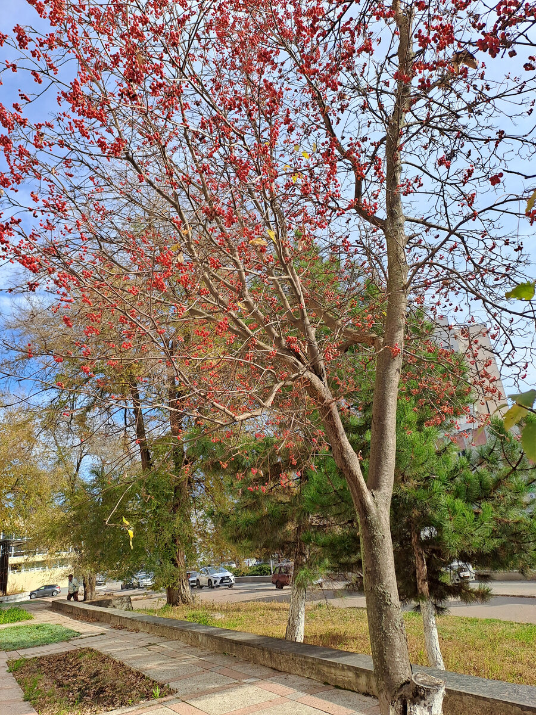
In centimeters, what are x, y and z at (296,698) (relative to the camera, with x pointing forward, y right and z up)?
(473, 27, -323)

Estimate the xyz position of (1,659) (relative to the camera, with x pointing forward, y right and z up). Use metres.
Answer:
(8.21, -4.39, -4.97)

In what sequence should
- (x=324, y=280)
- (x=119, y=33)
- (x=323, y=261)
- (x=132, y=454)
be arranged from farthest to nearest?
1. (x=323, y=261)
2. (x=324, y=280)
3. (x=132, y=454)
4. (x=119, y=33)

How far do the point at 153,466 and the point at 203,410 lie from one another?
5.51 ft

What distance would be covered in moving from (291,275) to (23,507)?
18.8m

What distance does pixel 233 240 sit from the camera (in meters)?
5.11

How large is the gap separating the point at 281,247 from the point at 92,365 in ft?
6.26

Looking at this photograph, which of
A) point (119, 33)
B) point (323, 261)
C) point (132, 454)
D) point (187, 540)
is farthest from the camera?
point (187, 540)

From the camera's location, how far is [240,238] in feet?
16.7

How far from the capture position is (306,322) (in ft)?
14.8

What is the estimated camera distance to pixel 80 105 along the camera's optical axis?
3.36m

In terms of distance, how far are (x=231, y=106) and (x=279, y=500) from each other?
19.9 ft

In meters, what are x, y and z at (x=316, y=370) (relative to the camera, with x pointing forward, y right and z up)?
(4.61, 0.45, -0.12)

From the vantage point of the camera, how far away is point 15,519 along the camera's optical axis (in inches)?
753

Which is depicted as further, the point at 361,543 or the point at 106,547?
the point at 106,547

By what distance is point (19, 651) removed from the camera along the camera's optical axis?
8.81 metres

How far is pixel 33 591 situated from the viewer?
35094 millimetres

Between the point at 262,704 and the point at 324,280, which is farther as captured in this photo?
the point at 324,280

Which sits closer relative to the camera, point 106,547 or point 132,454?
point 132,454

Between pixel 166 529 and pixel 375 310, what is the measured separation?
915cm

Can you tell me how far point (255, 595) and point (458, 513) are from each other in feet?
58.1

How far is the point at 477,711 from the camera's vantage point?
362 cm

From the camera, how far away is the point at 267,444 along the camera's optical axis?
7816mm
